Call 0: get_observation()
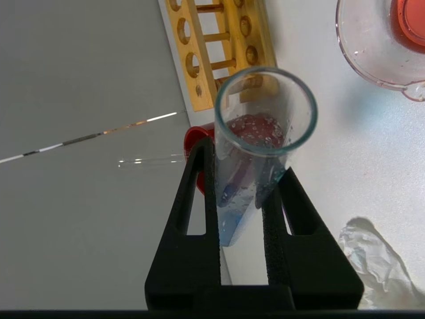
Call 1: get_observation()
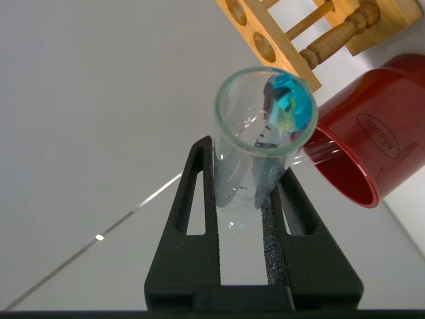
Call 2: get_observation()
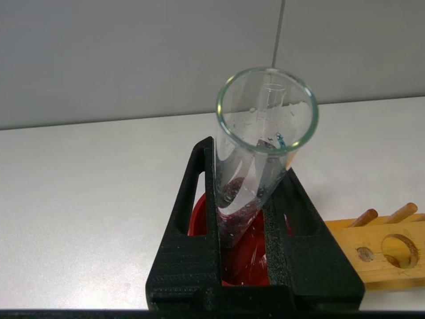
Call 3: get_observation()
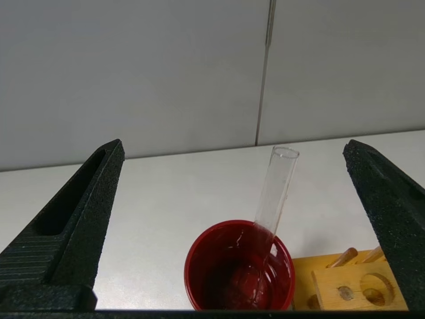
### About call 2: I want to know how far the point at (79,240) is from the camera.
roughly 30.0 centimeters

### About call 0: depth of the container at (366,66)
roughly 22.1 centimeters

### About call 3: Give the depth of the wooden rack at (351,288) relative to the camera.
roughly 20.6 centimeters

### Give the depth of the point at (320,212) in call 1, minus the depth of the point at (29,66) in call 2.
11.9 centimeters

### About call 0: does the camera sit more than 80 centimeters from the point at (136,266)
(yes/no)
no

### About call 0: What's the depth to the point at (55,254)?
roughly 39.9 centimeters

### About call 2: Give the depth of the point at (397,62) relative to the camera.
roughly 32.2 centimeters

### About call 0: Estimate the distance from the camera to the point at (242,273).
roughly 52.5 centimeters

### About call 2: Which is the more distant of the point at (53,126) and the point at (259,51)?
the point at (53,126)

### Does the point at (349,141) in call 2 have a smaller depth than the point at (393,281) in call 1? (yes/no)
yes

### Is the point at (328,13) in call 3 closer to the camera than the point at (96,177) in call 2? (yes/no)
yes

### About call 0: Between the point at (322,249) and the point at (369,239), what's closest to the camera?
the point at (322,249)

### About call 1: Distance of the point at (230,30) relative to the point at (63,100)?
roughly 24.6 centimeters

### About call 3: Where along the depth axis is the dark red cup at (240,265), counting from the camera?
roughly 29.8 centimeters

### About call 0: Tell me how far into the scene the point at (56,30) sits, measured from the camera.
roughly 37.9 centimeters

